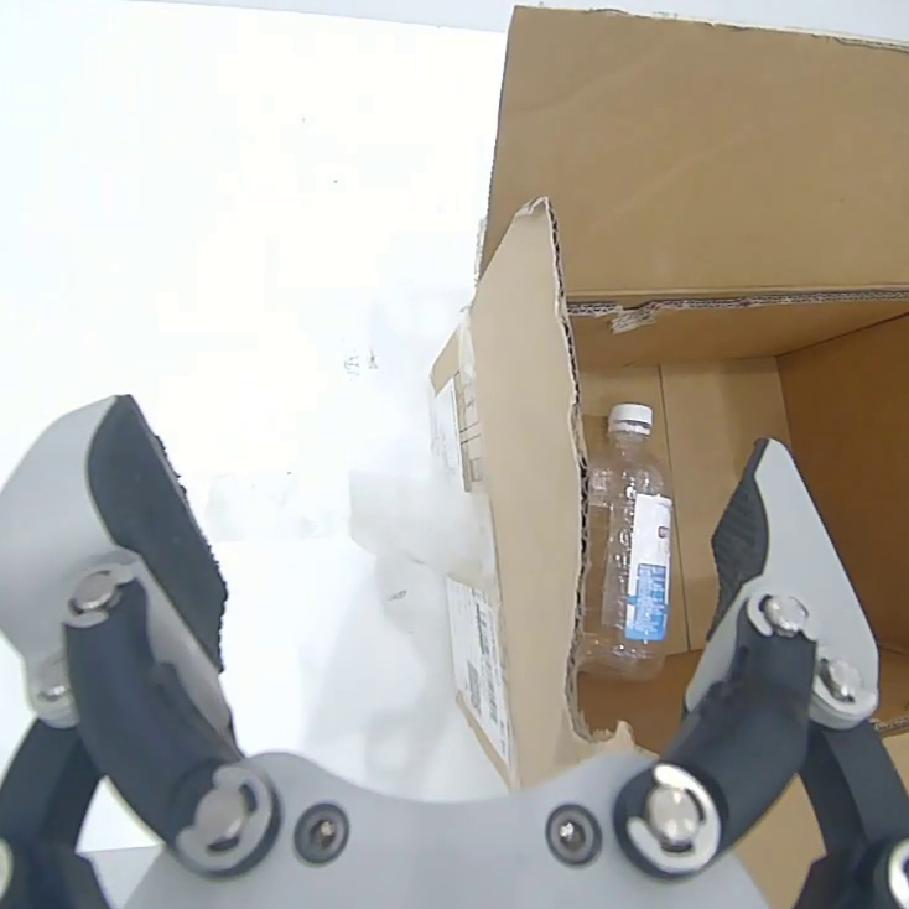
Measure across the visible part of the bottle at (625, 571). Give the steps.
Actual size ≈ 18.4 cm
Opposite edges: (620, 677), (635, 404)
Size in the image = sqrt((635 - 620)^2 + (677 - 404)^2) = 273 px
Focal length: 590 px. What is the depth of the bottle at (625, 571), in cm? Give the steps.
Depth = focal length * actual size / size in the image = 590 * 18.4 / 273 = 39.8 cm
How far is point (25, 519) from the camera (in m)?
0.08
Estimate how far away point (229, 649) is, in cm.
38.7
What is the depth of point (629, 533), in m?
0.39
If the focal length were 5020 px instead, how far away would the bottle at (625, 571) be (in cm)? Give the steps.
Depth = focal length * actual size / size in the image = 5020 * 18.4 / 273 = 338.3 cm
